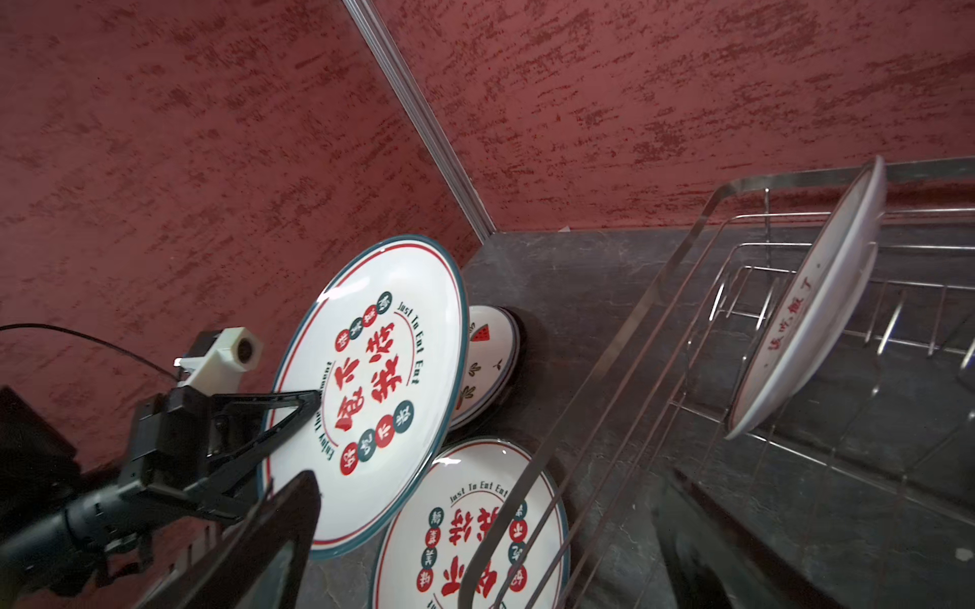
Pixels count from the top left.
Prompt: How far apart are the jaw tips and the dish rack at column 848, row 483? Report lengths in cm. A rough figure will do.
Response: approximately 29 centimeters

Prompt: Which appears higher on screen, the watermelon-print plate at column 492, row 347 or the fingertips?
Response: the watermelon-print plate at column 492, row 347

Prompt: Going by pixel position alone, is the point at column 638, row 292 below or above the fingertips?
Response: above

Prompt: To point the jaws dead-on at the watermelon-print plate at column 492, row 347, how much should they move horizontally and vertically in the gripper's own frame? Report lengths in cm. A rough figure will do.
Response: right by 2 centimeters, down by 18 centimeters

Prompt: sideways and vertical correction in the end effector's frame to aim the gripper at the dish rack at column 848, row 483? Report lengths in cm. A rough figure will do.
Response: right by 25 centimeters, down by 12 centimeters

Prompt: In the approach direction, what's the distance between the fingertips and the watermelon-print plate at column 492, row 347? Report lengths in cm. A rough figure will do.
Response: approximately 33 centimeters

